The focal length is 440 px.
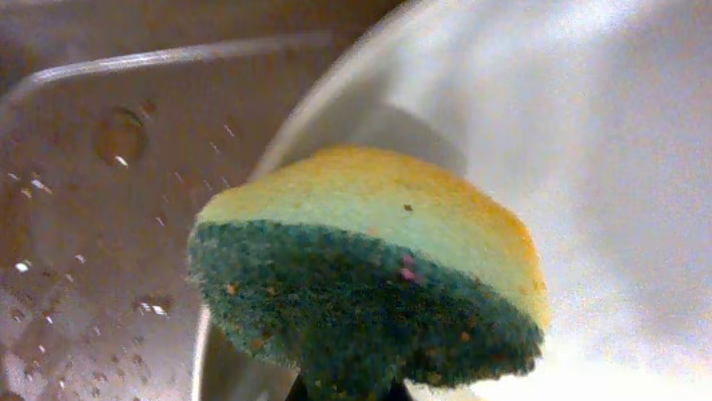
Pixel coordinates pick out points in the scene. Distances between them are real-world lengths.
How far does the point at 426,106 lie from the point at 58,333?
10.7cm

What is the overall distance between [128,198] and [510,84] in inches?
3.61

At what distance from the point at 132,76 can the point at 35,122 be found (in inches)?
1.09

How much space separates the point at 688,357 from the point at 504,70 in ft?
0.250

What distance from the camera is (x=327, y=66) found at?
0.097 m

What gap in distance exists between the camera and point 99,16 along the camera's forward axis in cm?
10.1

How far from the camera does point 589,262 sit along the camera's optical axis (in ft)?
0.313

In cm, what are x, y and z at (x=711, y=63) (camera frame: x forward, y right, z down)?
(9.0, 7.4, -2.8)

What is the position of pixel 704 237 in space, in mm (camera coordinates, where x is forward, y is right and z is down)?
(93, 76, 8)

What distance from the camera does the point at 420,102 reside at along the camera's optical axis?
9.6 centimetres

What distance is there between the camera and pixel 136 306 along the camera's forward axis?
0.347 feet

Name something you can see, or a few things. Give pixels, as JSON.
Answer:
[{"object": "sponge", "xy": [366, 277]}]

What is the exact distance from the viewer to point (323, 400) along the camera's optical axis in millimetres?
70

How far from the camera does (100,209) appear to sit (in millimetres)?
105

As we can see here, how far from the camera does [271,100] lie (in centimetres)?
9.9
